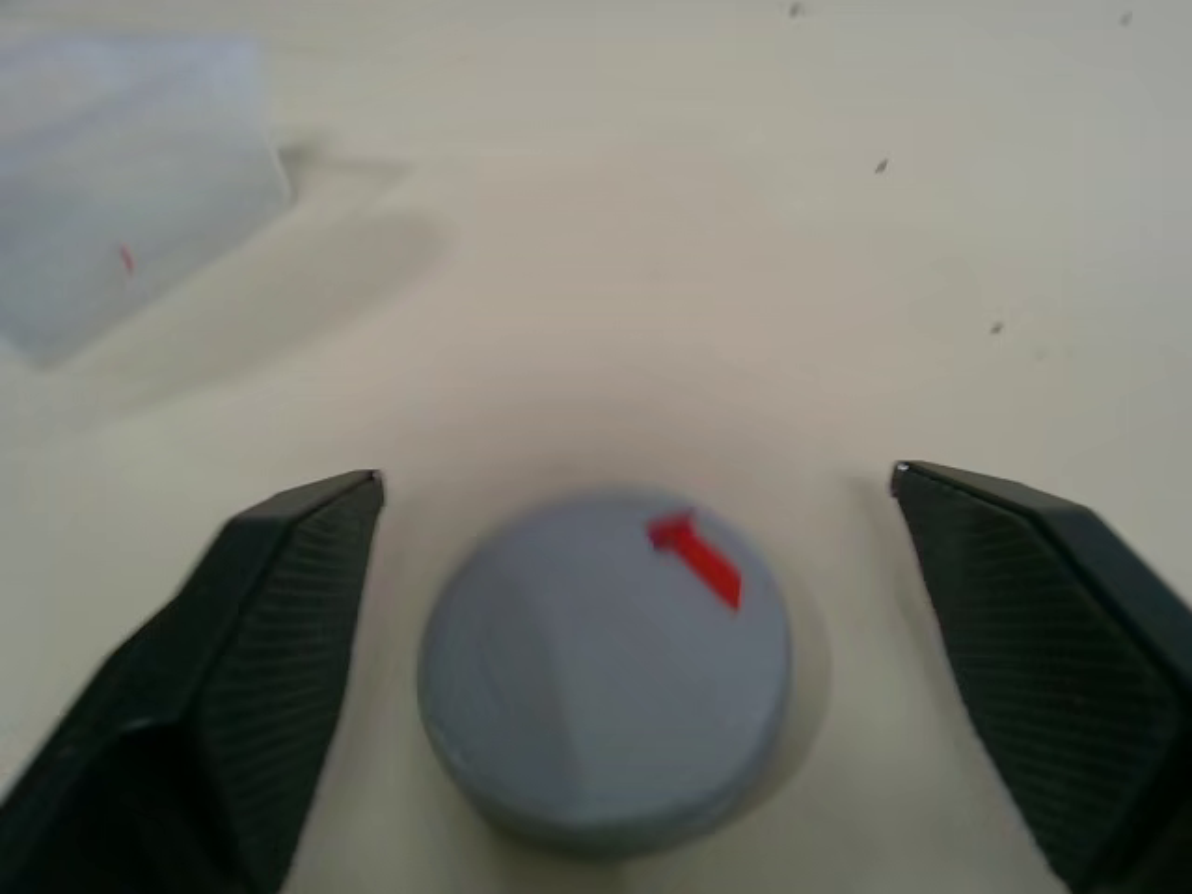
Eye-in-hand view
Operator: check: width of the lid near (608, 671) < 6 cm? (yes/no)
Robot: Yes.
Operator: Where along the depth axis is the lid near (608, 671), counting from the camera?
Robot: 7.9 cm.
